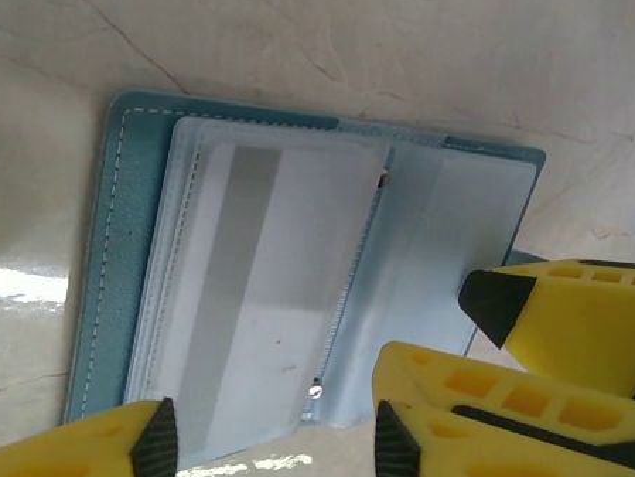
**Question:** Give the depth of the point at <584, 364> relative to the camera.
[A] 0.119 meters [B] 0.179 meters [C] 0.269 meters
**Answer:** B

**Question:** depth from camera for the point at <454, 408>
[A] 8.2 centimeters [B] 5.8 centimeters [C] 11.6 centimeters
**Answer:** C

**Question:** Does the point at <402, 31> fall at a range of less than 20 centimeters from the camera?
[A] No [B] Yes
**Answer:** B

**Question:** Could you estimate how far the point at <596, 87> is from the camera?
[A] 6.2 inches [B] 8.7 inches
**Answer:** B

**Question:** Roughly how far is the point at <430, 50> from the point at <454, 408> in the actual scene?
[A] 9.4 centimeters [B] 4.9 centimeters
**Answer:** A

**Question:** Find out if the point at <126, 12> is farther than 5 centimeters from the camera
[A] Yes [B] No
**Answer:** A

